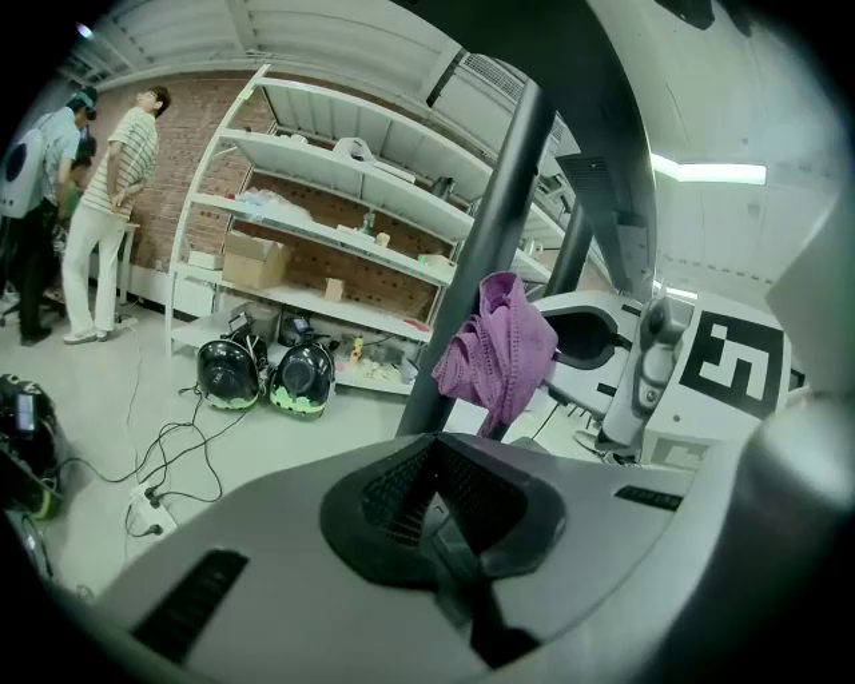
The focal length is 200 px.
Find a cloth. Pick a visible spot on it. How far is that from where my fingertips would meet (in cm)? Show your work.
Where the fingertips would meet: pixel (445, 429), depth ≈ 11.0 cm
Cloth: pixel (497, 352), depth ≈ 11.5 cm
Ahead = object depth - fingertip depth = 11.5 - 11.0 = 0.5 cm
Right of the fingertips ≈ 3.1 cm
Down from the fingertips ≈ -4.4 cm
Straight-line distance = sqrt(ahead^2 + right^2 + down^2) = sqrt(0.5^2 + 3.1^2 + (-4.4)^2) = 5.4 cm
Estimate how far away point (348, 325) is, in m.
1.77
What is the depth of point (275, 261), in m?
0.92
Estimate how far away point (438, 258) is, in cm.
148.2
